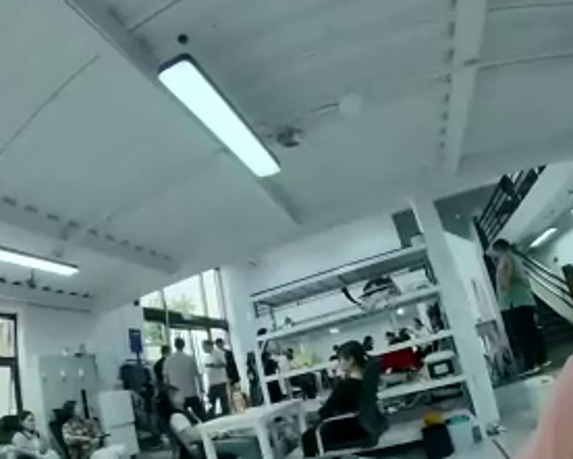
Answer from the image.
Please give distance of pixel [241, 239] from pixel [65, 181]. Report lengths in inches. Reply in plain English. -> Measured point to point, pixel [241, 239] and pixel [65, 181] are 84.3 inches apart.
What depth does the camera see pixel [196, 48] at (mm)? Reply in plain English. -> The distance from the camera to pixel [196, 48] is 1911 millimetres.
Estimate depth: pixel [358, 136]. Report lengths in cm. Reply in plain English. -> Relative to the camera, pixel [358, 136] sits at a depth of 293.1 centimetres.
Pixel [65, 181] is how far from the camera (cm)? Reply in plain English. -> From where the picture was taken, pixel [65, 181] is about 260.3 centimetres away.
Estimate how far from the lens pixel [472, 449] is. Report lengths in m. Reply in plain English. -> Pixel [472, 449] appears at a camera distance of 1.813 metres.
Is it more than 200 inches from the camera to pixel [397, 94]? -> no
